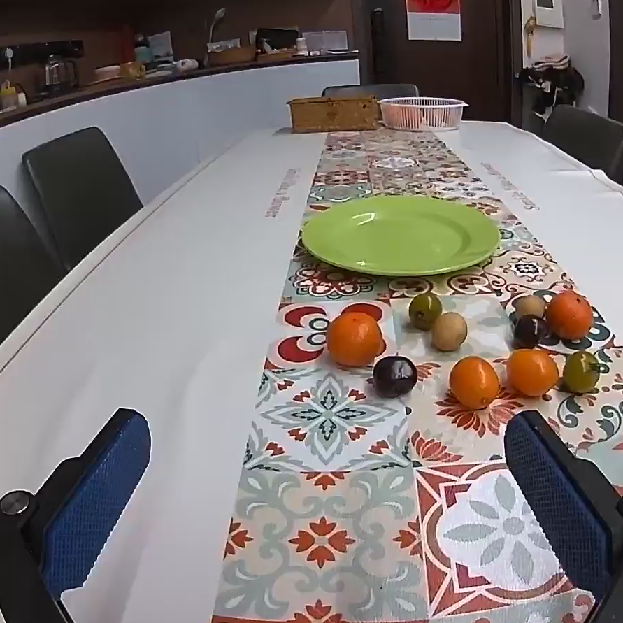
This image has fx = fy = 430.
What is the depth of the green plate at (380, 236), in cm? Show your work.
True size ≈ 21.6 cm
Opposite edges: (301, 235), (498, 235)
Apparent size = 498 - 301 = 197 px
Distance = focal length × true size / apparent size = 430 × 21.6 / 197 = 47.1 cm
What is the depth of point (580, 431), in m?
0.23
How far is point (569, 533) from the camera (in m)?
0.07
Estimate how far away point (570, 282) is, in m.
0.38
